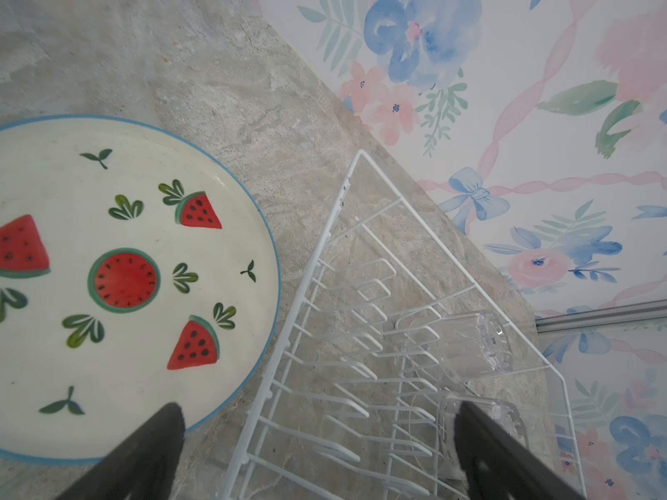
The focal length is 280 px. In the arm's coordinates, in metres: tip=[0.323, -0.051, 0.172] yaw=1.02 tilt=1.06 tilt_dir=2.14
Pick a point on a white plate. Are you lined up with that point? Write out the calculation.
White plate: at (5, 365)
Going straight down, the gripper lands at: (201, 410)
Gap right in the image ~ -0.098 m
Gap up in the image ~ 0.022 m
Image right, in the arm's axes = (cos(yaw), sin(yaw)) = (cos(1.02), sin(1.02)) = (0.523, 0.852)
Image up, in the arm's axes = (-sin(yaw), cos(yaw)) = (-0.852, 0.523)
Move = gap right * image right + gap up * image up = -0.098 * (0.523, 0.852) + 0.022 * (-0.852, 0.523) = (-0.070, -0.072) m
Goal = tip + move = (0.323, -0.051) + (-0.070, -0.072) = (0.253, -0.123) m
Length of the move = sqrt((-0.070)**2 + (-0.072)**2) = 0.100 m
Lined up (within 0.02 m)? 0.100 >= 0.02, so no
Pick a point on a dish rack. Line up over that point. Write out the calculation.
Dish rack: at (341, 429)
Going straight down, the gripper lands at: (201, 410)
Gap right in the image ~ 0.157 m
Gap up in the image ~ -0.022 m
Image right, in the arm's axes = (cos(yaw), sin(yaw)) = (cos(1.02), sin(1.02)) = (0.523, 0.852)
Image up, in the arm's axes = (-sin(yaw), cos(yaw)) = (-0.852, 0.523)
Move = gap right * image right + gap up * image up = 0.157 * (0.523, 0.852) + (-0.022) * (-0.852, 0.523) = (0.101, 0.122) m
Goal = tip + move = (0.323, -0.051) + (0.101, 0.122) = (0.424, 0.071) m
Length of the move = sqrt(0.101**2 + 0.122**2) = 0.158 m
Lined up before the move (within 0.02 m)? 0.158 >= 0.02, so no
